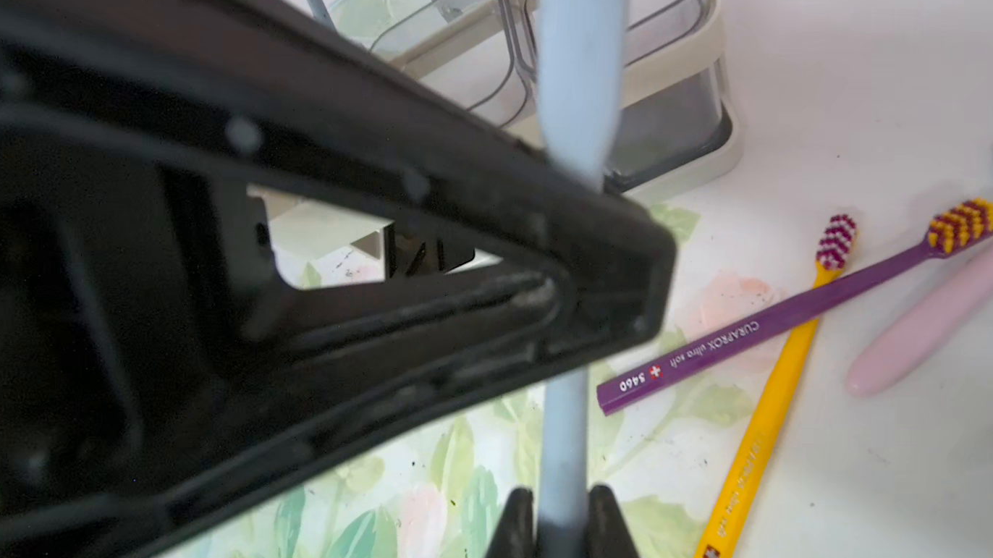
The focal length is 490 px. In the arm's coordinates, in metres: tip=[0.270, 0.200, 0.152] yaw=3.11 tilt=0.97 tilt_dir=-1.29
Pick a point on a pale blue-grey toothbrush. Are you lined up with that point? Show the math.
Pale blue-grey toothbrush: pixel (559, 451)
Going straight down, the gripper lands at: (695, 491)
Offset right in the picture ≈ 0.007 m (measured parallel to the ground, though from here the point appears left of the landing spot)
Offset up in the picture ≈ 0.009 m
Picture right, in the arm's axes = (cos(yaw), sin(yaw)) = (cos(3.11), sin(3.11)) = (-1.000, 0.032)
Picture up, in the arm's axes = (-sin(yaw), cos(yaw)) = (-0.032, -1.000)
Move = offset right × picture right + offset up × picture up = 0.007 × (-1.000, 0.032) + 0.009 × (-0.032, -1.000) = (-0.007, -0.009) m
New position = tip + move = (0.270, 0.200) + (-0.007, -0.009) = (0.263, 0.191) m
Length of the move = √((-0.007)² + (-0.009)²) = 0.011 m
Lined up (within 0.02 m)? 0.011 < 0.02, so yes
